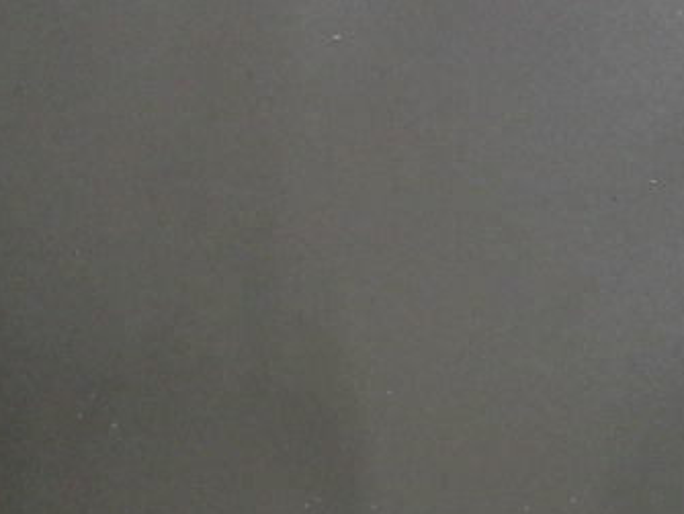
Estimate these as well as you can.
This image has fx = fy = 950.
Query: Find the distance between the point at 203,11 and the camera.
(A) 5.5 inches
(B) 2.5 inches
(C) 12.0 inches
(D) 1.2 inches
Result: (C) 12.0 inches
Query: Distance of the point at 394,369 relative to the point at 666,293?
(A) 14.3 inches
(B) 3.5 inches
(C) 8.9 inches
(D) 5.5 inches
Result: (B) 3.5 inches
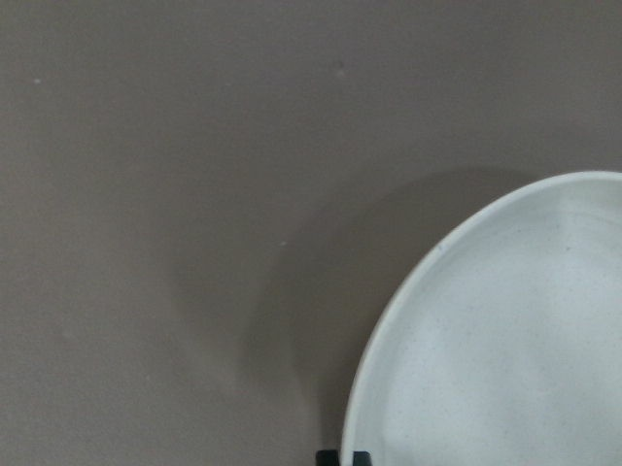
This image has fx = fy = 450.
Query: Find the distance between the point at 333,451 and the camera.
(A) 3.5 inches
(B) 6.4 inches
(C) 1.9 inches
Result: (B) 6.4 inches
Query: Distance of the point at 333,451 relative to the point at 373,52?
(A) 8.9 inches
(B) 5.6 inches
Result: (B) 5.6 inches
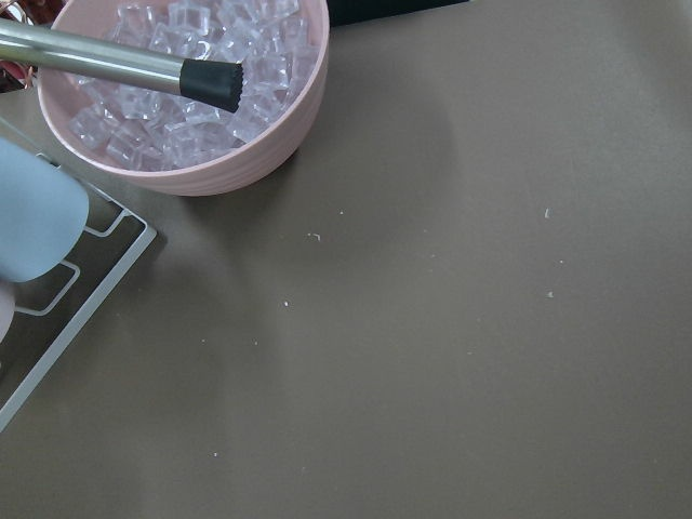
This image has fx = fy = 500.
Query: Find the distance between the point at 546,345 and the camera.
(A) 5.3 inches
(B) 8.3 inches
(C) 12.9 inches
Result: (C) 12.9 inches
Query: Distance of the point at 398,302 relative to the point at 249,492?
(A) 6.2 inches
(B) 9.9 inches
Result: (A) 6.2 inches
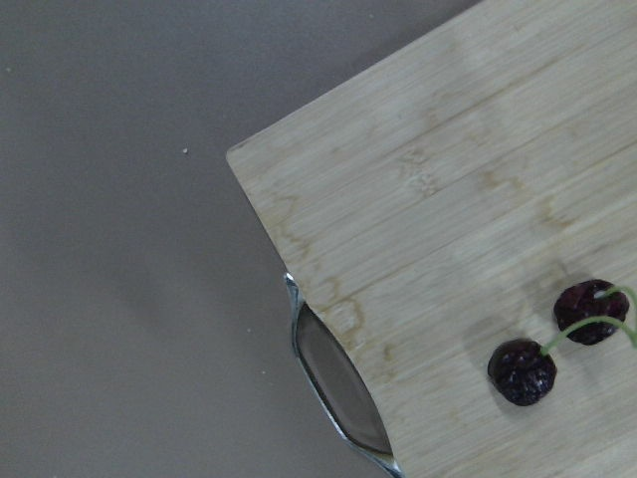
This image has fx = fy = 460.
Query: Find the distance between the point at 551,453 and the camera.
(A) 3.6 inches
(B) 7.9 inches
(C) 37.8 inches
(D) 17.3 inches
Result: (B) 7.9 inches
Query: Distance of the point at 551,453 relative to the point at 194,47?
(A) 19.4 inches
(B) 9.9 inches
(C) 38.3 inches
(D) 5.0 inches
Result: (B) 9.9 inches
